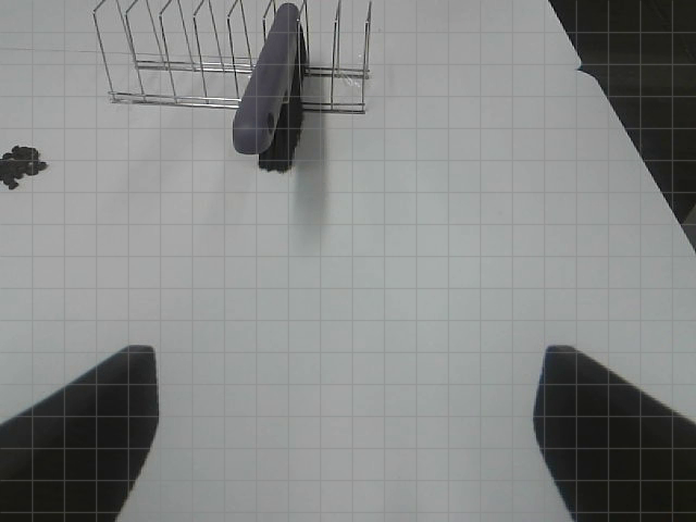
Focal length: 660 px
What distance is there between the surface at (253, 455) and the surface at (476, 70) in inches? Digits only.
19.7
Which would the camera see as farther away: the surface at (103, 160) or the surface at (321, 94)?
surface at (321, 94)
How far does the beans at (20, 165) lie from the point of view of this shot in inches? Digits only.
23.3
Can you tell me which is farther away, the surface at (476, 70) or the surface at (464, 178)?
surface at (476, 70)
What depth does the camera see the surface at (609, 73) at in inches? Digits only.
84.7
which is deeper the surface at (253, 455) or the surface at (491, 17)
surface at (491, 17)
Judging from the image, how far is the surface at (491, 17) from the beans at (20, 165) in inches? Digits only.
21.9
